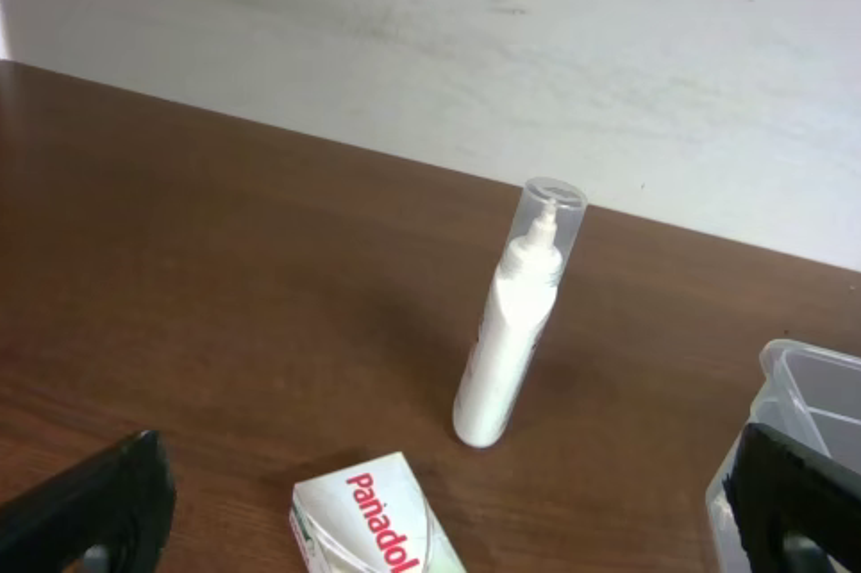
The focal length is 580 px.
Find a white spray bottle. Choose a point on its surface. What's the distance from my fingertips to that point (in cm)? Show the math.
Where the fingertips would meet: at (452, 457), depth ≈ 9.5 cm
White spray bottle: at (552, 204), depth ≈ 25.6 cm
Ahead = object depth - fingertip depth = 25.6 - 9.5 = 16.1 cm
Right of the fingertips ≈ 4.2 cm
Down from the fingertips ≈ -5.5 cm
Straight-line distance = √(ahead² + right² + down²) = √(16.1² + 4.2² + (-5.5)²) = 17.5 cm
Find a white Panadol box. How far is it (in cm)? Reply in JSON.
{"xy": [367, 525], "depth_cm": 22.8}
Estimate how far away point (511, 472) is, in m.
0.302
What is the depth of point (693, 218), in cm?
62.9
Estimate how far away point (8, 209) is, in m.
0.404
